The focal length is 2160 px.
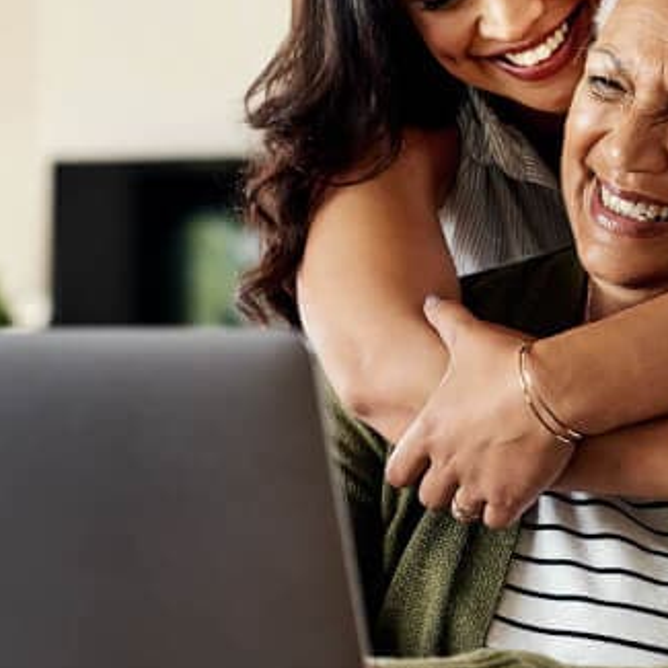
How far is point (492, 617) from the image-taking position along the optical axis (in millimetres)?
1671

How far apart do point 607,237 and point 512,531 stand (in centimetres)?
25

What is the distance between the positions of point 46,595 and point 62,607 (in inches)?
0.4

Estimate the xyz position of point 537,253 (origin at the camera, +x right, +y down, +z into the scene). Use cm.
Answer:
(20, -8, 210)

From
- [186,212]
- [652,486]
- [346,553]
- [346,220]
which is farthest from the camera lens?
[186,212]

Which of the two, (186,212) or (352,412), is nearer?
(352,412)

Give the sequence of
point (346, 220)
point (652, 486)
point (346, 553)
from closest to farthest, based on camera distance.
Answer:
point (346, 553)
point (652, 486)
point (346, 220)

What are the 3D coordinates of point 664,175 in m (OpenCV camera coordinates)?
(0.26, -0.12, 1.67)

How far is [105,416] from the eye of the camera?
1.04 metres

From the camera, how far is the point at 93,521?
41.7 inches

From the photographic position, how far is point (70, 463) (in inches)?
41.5

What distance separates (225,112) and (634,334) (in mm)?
4303

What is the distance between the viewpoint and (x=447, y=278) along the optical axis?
6.28 ft

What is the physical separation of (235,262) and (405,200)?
12.9ft

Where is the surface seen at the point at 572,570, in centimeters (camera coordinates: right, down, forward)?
(18, 18, 168)

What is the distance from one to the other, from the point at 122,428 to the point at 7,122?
534cm

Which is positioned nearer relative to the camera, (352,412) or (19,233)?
(352,412)

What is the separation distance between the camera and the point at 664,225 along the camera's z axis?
1.70m

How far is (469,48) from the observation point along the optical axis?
6.82 ft

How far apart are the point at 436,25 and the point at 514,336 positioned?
1.64ft

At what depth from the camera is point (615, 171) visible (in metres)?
1.68

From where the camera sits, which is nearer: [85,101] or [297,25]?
[297,25]

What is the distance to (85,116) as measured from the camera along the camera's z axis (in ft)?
19.5
